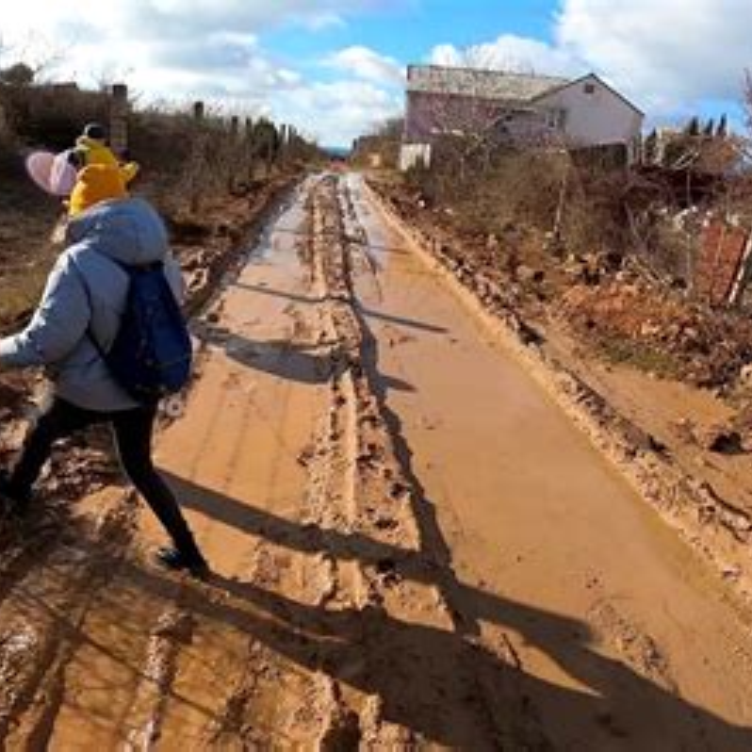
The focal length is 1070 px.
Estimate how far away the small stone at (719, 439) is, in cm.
775.0
